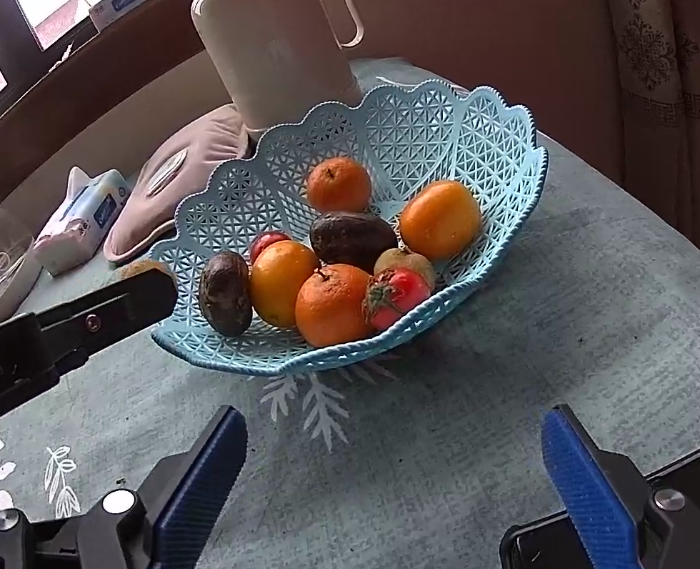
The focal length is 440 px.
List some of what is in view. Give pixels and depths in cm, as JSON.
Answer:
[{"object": "cream thermos", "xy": [274, 35], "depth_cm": 34.2}, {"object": "light-blue lattice basket", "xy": [467, 128], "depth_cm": 23.8}]

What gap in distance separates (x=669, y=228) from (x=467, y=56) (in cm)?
58.9

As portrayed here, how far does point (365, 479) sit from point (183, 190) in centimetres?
29.5

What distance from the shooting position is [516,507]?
0.122 metres

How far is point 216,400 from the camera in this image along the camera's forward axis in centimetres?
21.4

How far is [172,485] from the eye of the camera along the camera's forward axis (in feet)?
0.262

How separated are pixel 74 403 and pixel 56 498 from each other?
0.078 m

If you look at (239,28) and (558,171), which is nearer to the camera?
(558,171)

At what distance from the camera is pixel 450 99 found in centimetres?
24.4

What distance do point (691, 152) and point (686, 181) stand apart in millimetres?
67

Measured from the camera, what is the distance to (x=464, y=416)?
15.6cm

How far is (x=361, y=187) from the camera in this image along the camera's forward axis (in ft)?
0.852

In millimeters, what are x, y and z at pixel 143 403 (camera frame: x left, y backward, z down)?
(123, -233, 69)

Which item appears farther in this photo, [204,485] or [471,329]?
[471,329]

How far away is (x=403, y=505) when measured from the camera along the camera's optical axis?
139 mm

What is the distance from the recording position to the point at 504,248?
13.7 centimetres

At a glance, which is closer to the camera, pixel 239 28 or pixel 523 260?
pixel 523 260

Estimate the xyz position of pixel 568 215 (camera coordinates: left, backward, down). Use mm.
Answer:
(-111, -203, -36)
